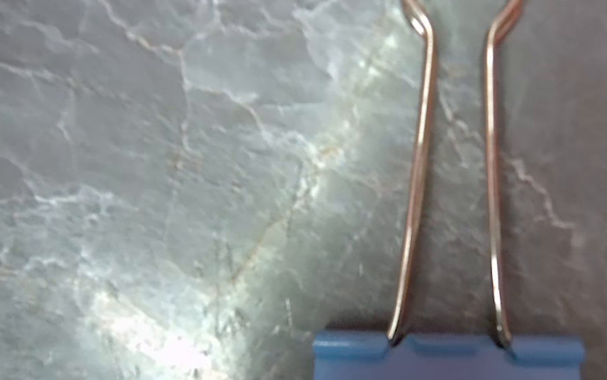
Looking through the camera, pixel x=537, y=149 is about 82 millimetres away.
Pixel x=125, y=306 has a depth from the camera of 102 millimetres.
Pixel x=537, y=149 and pixel x=443, y=4 are 31 millimetres apart.
The camera sees pixel x=470, y=43 at a depth of 84 millimetres.
